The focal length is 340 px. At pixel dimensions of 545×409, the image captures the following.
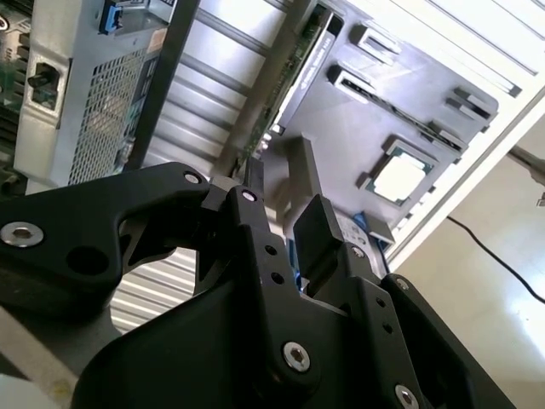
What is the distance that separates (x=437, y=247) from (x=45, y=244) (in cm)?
164.0

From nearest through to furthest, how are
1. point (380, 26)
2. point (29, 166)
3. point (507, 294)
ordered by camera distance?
1. point (29, 166)
2. point (380, 26)
3. point (507, 294)

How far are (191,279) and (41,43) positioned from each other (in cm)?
35.0

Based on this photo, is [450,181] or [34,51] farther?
[450,181]

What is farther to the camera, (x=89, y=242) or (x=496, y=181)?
(x=496, y=181)

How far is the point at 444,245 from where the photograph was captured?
4.881 feet

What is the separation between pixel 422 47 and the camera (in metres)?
0.295

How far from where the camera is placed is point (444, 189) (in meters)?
0.373

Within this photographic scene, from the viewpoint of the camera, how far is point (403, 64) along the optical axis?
0.980 ft

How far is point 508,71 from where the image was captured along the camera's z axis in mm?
308

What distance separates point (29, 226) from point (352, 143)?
12.16 inches

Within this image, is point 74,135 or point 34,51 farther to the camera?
point 74,135

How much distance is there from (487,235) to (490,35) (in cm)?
141.8

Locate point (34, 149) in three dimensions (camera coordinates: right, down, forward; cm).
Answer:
(-11.7, -2.7, 16.5)

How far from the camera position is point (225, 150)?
1.134 ft

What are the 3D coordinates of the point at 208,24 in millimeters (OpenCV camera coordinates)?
(-55, -155, 288)

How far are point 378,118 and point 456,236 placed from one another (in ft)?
4.464

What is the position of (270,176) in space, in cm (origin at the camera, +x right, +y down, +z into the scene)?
(-0.1, -2.9, 35.7)

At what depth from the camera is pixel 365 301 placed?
0.088 metres

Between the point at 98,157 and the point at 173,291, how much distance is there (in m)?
0.264

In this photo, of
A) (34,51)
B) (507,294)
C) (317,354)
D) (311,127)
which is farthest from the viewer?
(507,294)

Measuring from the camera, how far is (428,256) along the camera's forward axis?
1517 mm

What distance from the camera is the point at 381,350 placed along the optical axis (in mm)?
73
